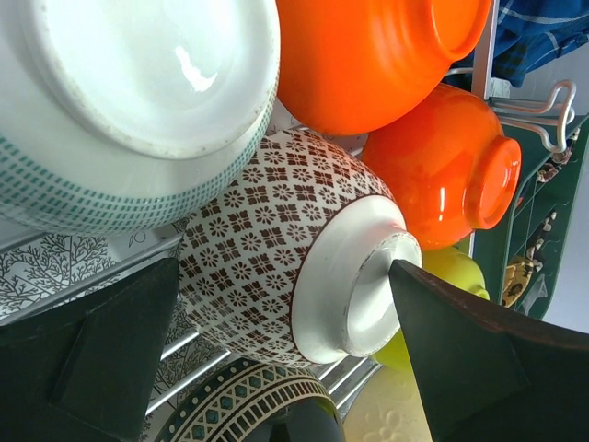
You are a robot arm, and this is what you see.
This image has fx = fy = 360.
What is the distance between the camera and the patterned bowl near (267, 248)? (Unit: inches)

about 5.0 inches

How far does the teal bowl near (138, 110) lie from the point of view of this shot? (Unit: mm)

about 66 millimeters

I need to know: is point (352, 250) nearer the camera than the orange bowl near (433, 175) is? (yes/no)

yes

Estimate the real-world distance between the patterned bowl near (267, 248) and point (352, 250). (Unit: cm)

about 3.0 centimeters

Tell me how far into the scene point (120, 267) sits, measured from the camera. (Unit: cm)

about 16.1 centimeters

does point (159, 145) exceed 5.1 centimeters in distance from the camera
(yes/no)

yes

